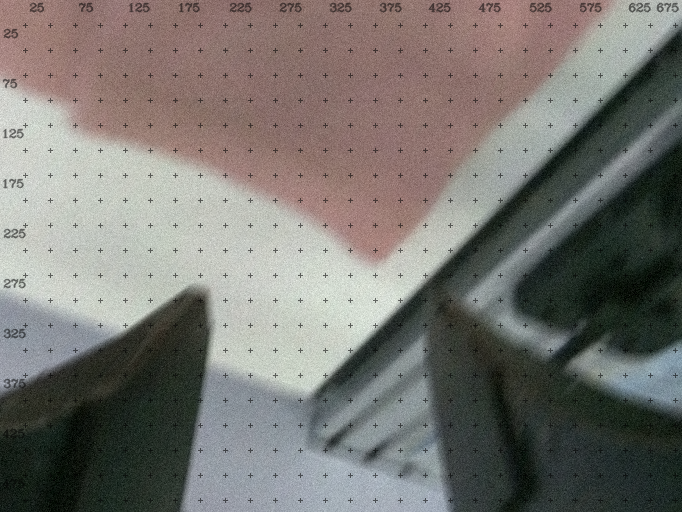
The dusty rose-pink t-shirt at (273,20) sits 17 centimeters from the camera.
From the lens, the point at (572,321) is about 25 centimeters away.
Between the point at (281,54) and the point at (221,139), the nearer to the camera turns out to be the point at (281,54).
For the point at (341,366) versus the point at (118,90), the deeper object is the point at (341,366).
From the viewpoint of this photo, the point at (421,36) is 17 centimeters away.
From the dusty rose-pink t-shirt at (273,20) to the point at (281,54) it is 1 centimeter.
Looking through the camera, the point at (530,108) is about 18 centimeters away.
